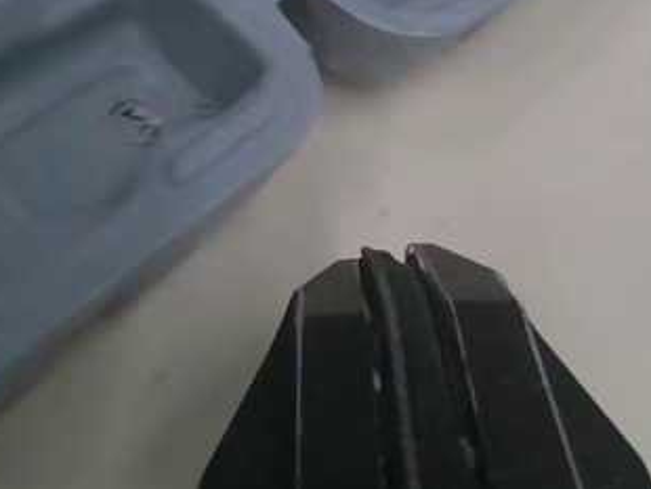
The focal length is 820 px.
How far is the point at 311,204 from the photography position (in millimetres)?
129

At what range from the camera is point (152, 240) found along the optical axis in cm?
9.6

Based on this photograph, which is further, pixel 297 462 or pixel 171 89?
pixel 171 89

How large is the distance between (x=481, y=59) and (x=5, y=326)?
97mm

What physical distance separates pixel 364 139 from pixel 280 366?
2.74 inches

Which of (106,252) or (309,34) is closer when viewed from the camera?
(106,252)

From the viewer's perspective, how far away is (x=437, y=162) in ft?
0.45

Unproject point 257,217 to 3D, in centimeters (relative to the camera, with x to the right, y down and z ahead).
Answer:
(-1.0, -0.4, 12.6)

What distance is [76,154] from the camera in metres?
0.11

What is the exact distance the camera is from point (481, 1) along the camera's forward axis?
0.409ft

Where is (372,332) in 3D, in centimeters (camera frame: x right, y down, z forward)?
(0.4, 0.8, 7.5)

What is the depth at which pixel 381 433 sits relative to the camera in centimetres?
6.5

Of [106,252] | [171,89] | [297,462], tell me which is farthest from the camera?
[171,89]

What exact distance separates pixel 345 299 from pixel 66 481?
49 mm

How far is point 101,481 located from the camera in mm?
107

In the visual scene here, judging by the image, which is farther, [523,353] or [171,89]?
[171,89]

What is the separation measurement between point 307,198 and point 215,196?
3.1 cm

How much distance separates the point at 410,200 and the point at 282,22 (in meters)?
0.04

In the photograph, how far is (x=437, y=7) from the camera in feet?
0.41

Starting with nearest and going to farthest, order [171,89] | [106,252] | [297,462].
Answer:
[297,462] → [106,252] → [171,89]

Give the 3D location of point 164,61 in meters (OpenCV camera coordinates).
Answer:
(-0.023, -0.026, 0.116)

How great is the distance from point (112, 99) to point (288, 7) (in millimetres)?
31

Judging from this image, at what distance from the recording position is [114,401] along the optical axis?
11.1cm
